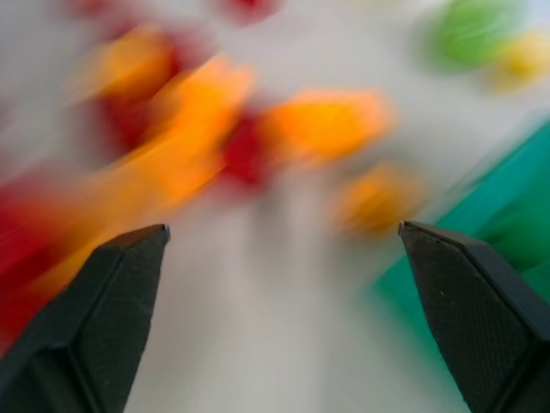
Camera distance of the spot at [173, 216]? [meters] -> It's 0.175m away.
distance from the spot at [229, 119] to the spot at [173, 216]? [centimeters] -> Around 6.6cm, point to point.
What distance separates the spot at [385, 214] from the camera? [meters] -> It's about 0.189m away.
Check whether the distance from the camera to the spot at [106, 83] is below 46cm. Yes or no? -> yes
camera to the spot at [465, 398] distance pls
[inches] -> Estimated at 2.8in.
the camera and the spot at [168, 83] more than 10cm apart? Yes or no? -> yes
